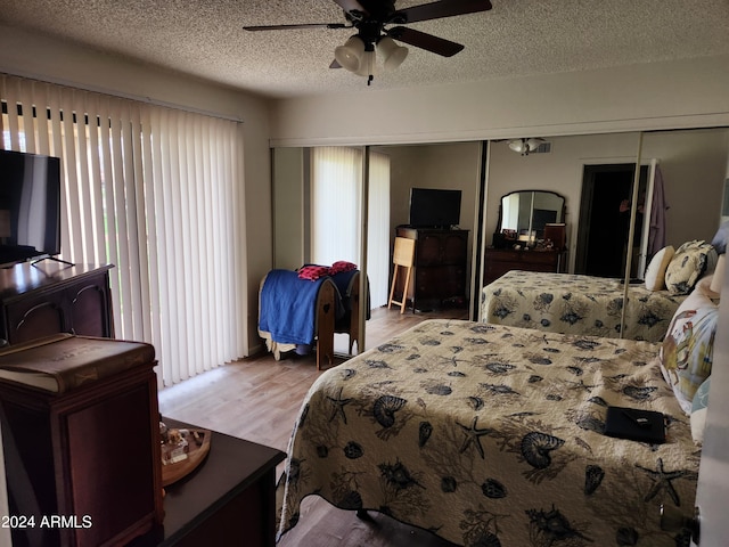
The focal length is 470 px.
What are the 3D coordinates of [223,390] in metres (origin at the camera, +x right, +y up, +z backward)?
(-1.08, -0.90, -3.60)

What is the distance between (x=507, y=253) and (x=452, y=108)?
47.5 inches

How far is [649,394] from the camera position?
1.90m

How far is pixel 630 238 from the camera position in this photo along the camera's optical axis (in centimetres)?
323

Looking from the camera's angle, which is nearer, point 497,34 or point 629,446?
point 629,446

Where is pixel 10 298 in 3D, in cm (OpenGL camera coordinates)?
(-111, -8, -147)

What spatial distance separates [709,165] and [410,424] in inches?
104

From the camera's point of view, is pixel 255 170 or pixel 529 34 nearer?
pixel 529 34

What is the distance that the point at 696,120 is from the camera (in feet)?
9.61

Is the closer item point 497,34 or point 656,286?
point 497,34

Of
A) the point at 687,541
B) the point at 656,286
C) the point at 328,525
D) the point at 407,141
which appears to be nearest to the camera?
the point at 687,541

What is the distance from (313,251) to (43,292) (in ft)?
9.30

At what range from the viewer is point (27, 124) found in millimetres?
2582

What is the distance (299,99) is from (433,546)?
12.0 ft

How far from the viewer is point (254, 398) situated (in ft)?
11.4

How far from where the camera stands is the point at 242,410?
128 inches

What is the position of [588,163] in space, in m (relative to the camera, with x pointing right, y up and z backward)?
(1.59, 0.78, -3.33)

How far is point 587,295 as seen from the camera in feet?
10.8

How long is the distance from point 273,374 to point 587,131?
3.04m

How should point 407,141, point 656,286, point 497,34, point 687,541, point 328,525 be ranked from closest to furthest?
1. point 687,541
2. point 328,525
3. point 497,34
4. point 656,286
5. point 407,141

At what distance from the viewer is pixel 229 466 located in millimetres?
1062

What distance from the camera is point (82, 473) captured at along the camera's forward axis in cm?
75

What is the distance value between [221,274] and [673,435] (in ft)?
11.2
